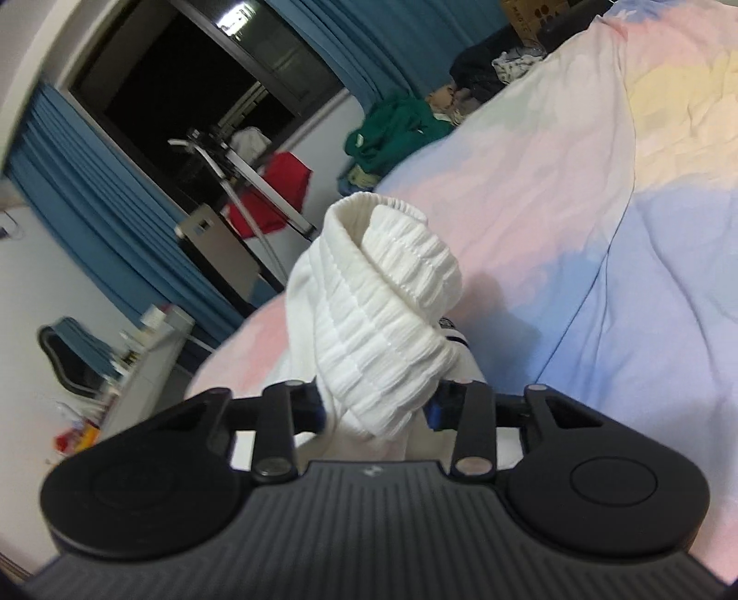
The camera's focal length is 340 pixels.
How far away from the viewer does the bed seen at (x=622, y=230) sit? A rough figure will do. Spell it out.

twenty centimetres

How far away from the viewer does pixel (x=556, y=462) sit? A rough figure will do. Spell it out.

five centimetres

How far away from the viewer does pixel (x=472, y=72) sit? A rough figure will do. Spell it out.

one hundred six centimetres

